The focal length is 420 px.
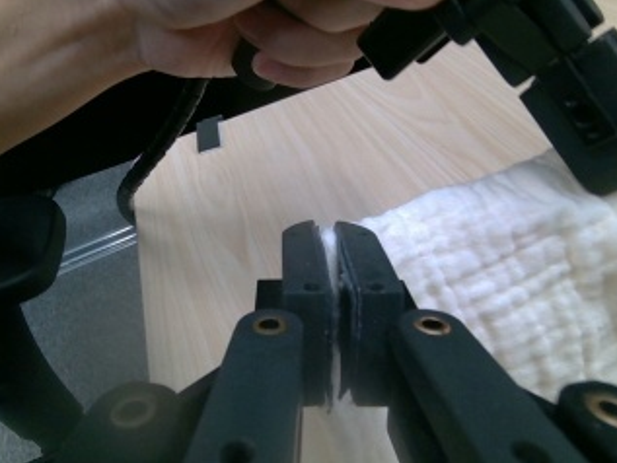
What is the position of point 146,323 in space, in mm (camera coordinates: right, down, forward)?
(-100, 57, 257)

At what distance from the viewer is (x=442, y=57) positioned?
15.69 inches

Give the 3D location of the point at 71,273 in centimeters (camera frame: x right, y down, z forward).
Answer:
(-72.4, 12.8, 125.0)

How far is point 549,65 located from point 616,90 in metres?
0.017

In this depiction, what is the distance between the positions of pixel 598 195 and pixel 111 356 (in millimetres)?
1134

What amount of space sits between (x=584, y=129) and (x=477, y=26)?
0.041 m

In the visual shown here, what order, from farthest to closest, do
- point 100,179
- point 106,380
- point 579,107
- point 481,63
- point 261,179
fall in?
point 100,179 > point 106,380 > point 481,63 > point 261,179 > point 579,107

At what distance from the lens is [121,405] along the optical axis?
0.181 ft

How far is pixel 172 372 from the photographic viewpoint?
233 millimetres

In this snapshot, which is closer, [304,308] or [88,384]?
[304,308]

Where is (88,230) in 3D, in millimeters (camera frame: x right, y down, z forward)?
(-729, -3, 1361)

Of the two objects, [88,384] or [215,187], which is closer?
[215,187]

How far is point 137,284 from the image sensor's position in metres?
1.174

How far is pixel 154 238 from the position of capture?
308 millimetres

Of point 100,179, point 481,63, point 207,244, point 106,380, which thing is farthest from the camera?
point 100,179

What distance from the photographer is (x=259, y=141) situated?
1.195ft

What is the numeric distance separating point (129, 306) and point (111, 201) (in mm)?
481

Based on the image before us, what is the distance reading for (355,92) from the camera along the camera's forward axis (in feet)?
1.271

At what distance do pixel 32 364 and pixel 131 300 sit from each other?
33.78 inches

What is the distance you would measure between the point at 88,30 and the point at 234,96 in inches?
10.43

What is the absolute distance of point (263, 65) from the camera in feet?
0.540

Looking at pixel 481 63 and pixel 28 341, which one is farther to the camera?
pixel 481 63

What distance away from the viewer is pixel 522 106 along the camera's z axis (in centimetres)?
33.2
